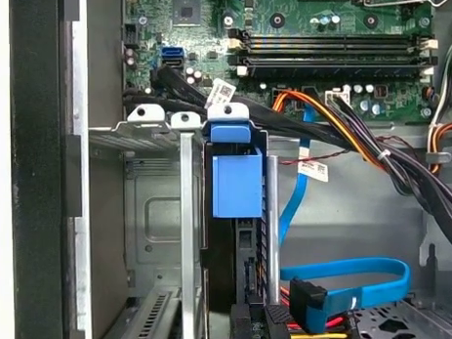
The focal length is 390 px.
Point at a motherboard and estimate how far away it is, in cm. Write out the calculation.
Pixel: (260, 13)
Edge pixels: (123, 26), (430, 29)
Span in the image = sqrt((430 - 123)^2 + (29 - 26)^2) = 307 px
Physical span: about 24.4 cm
Distance from the camera = focal length * physical span / span in the image = 390 * 24.4 / 307 = 31.0 cm
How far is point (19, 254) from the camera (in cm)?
14.5
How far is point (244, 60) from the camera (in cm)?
29.5
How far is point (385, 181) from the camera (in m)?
0.329
